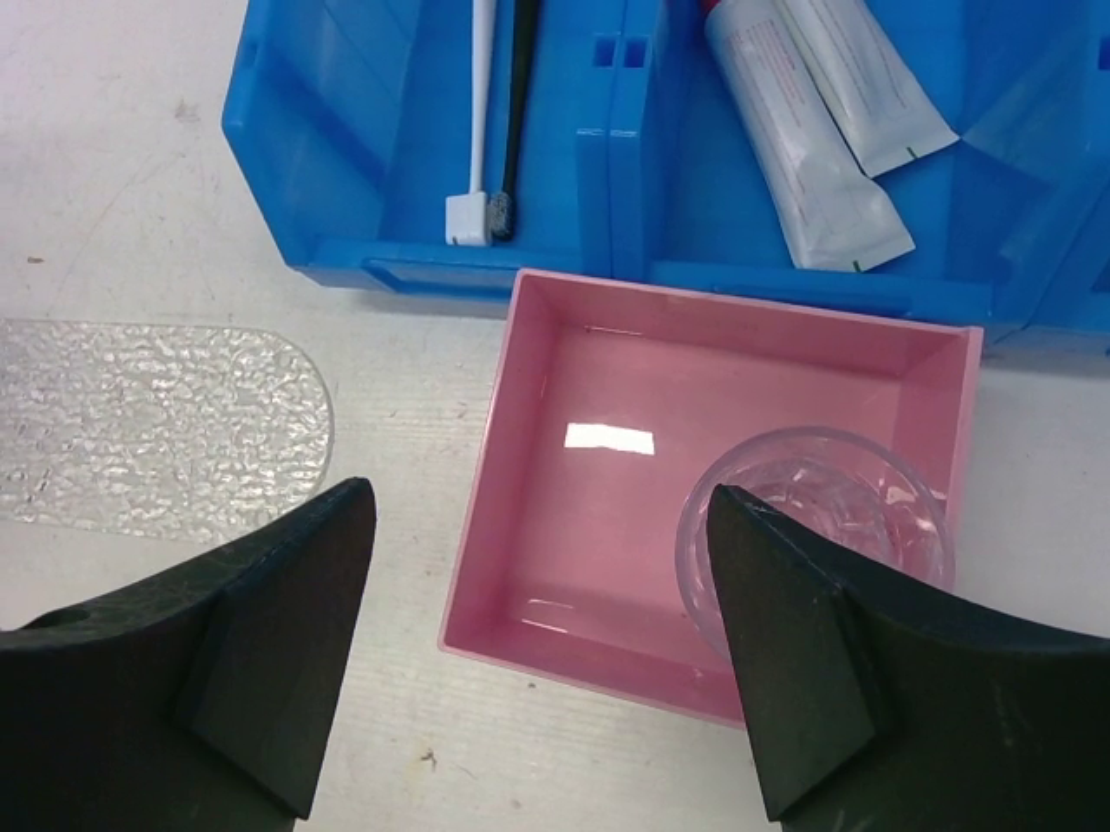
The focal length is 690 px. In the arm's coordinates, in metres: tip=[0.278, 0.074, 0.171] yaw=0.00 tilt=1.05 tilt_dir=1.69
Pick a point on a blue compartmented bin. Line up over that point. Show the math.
Blue compartmented bin: at (349, 96)
Spot straight below the gripper: (622, 517)
Gap right in the image ≈ -0.121 m
Gap up in the image ≈ 0.198 m
Image right, in the arm's axes = (cos(yaw), sin(yaw)) = (cos(0.00), sin(0.00)) = (1.000, 0.000)
Image up, in the arm's axes = (-sin(yaw), cos(yaw)) = (0.000, 1.000)
Move = gap right × image right + gap up × image up = -0.121 × (1.000, 0.000) + 0.198 × (0.000, 1.000) = (-0.121, 0.198) m
Goal = tip + move = (0.278, 0.074) + (-0.121, 0.198) = (0.157, 0.272) m
Distance to move = √((-0.121)² + 0.198²) = 0.232 m
Lined up before moving (within 0.02 m)? 0.232 ≥ 0.02, so no
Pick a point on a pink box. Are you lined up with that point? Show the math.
Pink box: at (630, 382)
Spot straight below the gripper: (622, 517)
Gap right in the image ≈ 0.005 m
Gap up in the image ≈ 0.063 m
Image right, in the arm's axes = (cos(yaw), sin(yaw)) = (cos(0.00), sin(0.00)) = (1.000, 0.000)
Image up, in the arm's axes = (-sin(yaw), cos(yaw)) = (0.000, 1.000)
Move = gap right × image right + gap up × image up = 0.005 × (1.000, 0.000) + 0.063 × (0.000, 1.000) = (0.005, 0.063) m
Goal = tip + move = (0.278, 0.074) + (0.005, 0.063) = (0.283, 0.137) m
Distance to move = √(0.005² + 0.063²) = 0.063 m
Lined up (within 0.02 m)? 0.063 ≥ 0.02, so no
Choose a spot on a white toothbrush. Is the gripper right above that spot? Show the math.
White toothbrush: at (469, 226)
Spot straight below the gripper: (622, 517)
Gap right in the image ≈ -0.070 m
Gap up in the image ≈ 0.141 m
Image right, in the arm's axes = (cos(yaw), sin(yaw)) = (cos(0.00), sin(0.00)) = (1.000, 0.000)
Image up, in the arm's axes = (-sin(yaw), cos(yaw)) = (0.000, 1.000)
Move = gap right × image right + gap up × image up = -0.070 × (1.000, 0.000) + 0.141 × (0.000, 1.000) = (-0.070, 0.141) m
Goal = tip + move = (0.278, 0.074) + (-0.070, 0.141) = (0.208, 0.215) m
Distance to move = √((-0.070)² + 0.141²) = 0.157 m
Lined up (within 0.02 m)? 0.157 ≥ 0.02, so no
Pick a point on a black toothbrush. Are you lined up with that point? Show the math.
Black toothbrush: at (517, 99)
Spot straight below the gripper: (622, 517)
Gap right in the image ≈ -0.049 m
Gap up in the image ≈ 0.213 m
Image right, in the arm's axes = (cos(yaw), sin(yaw)) = (cos(0.00), sin(0.00)) = (1.000, 0.000)
Image up, in the arm's axes = (-sin(yaw), cos(yaw)) = (0.000, 1.000)
Move = gap right × image right + gap up × image up = -0.049 × (1.000, 0.000) + 0.213 × (0.000, 1.000) = (-0.049, 0.213) m
Goal = tip + move = (0.278, 0.074) + (-0.049, 0.213) = (0.229, 0.287) m
Distance to move = √((-0.049)² + 0.213²) = 0.219 m
Lined up (within 0.02 m)? 0.219 ≥ 0.02, so no
